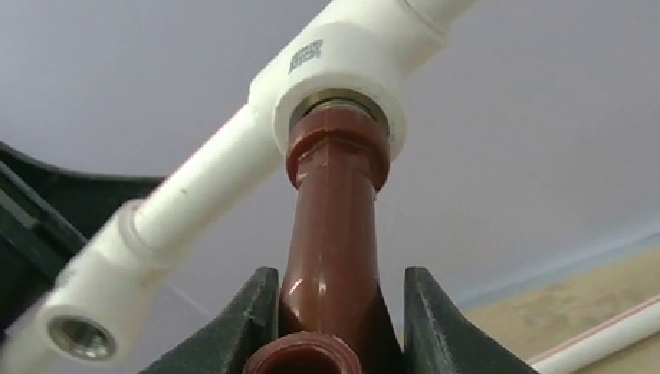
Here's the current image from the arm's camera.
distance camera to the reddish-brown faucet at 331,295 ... 4.5in
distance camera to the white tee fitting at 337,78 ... 6.6in
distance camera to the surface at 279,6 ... 22.3in
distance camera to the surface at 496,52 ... 20.7in
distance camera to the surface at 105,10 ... 25.1in
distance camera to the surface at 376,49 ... 7.0in
